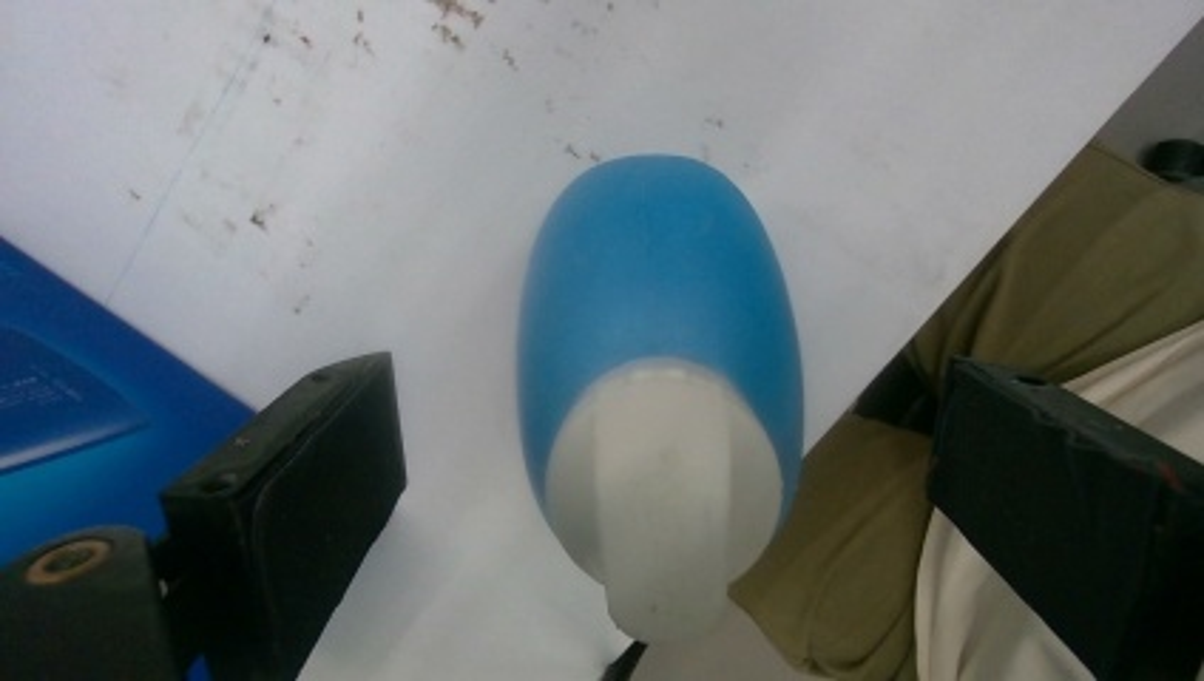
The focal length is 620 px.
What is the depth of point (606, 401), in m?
0.08
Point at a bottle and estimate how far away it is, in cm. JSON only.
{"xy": [657, 341], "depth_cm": 8.9}
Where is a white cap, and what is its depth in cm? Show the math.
Pixel: (663, 466)
Opposite edges: (594, 383), (727, 583)
Apparent span = √((727 − 594)² + (583 − 383)²) = 240 px
Physical span ≈ 3.1 cm
Distance = focal length × physical span / apparent span = 620 × 3.1 / 240 = 8.0 cm
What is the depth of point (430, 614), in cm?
30.6
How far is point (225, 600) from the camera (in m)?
0.06
